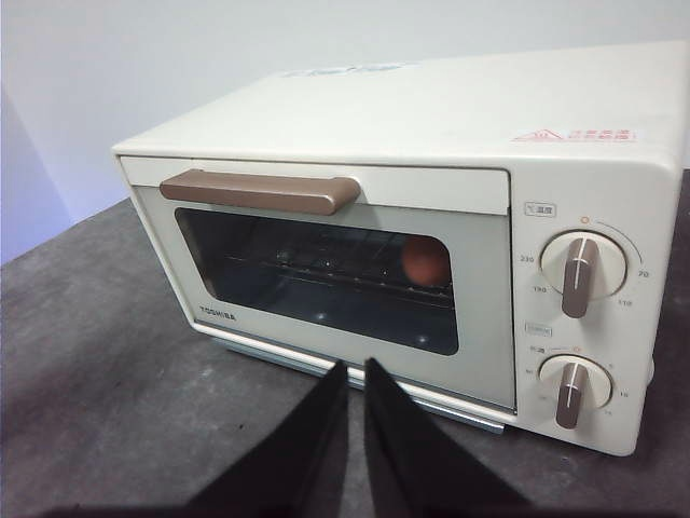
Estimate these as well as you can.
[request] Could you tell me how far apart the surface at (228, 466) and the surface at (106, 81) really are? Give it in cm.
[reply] 86.9
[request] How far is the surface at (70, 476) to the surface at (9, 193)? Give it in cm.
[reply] 106.2
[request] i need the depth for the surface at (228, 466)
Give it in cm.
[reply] 35.0
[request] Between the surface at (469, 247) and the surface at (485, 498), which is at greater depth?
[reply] surface at (469, 247)
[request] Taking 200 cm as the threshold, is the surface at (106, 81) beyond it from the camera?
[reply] No.
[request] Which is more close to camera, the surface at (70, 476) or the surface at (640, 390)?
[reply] surface at (640, 390)
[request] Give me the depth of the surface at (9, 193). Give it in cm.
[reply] 117.1
